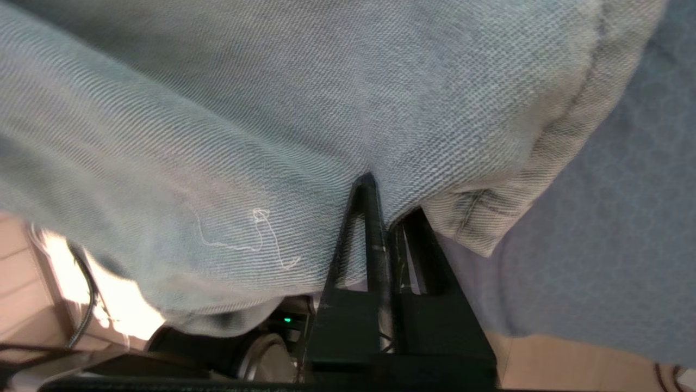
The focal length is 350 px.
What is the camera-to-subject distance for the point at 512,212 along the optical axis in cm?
12.1

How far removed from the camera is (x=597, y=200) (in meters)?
0.137

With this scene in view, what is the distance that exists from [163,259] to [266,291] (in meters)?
0.055

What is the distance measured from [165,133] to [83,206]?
0.251ft

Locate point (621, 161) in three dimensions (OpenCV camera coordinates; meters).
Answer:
(0.102, -0.013, 0.128)

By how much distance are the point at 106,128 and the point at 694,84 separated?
205mm

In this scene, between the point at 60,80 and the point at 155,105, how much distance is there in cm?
3.4

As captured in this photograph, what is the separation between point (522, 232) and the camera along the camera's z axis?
151mm

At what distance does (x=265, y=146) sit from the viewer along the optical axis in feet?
0.438

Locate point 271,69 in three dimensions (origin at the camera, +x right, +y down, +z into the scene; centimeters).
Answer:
(-2.9, -4.8, 13.3)

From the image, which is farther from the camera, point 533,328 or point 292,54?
point 533,328

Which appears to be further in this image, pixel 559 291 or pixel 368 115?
pixel 559 291

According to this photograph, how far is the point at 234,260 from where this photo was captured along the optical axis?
143 mm

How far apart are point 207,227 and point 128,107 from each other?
0.178 feet

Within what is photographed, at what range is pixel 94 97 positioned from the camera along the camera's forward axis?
0.413ft

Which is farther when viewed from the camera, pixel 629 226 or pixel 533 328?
pixel 533 328

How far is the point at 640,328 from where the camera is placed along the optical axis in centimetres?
16.6

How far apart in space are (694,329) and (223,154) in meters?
0.219

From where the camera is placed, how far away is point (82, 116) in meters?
0.129

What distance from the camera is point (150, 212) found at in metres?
0.157

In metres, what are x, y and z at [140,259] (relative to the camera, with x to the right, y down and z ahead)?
(-0.100, 0.030, 0.167)
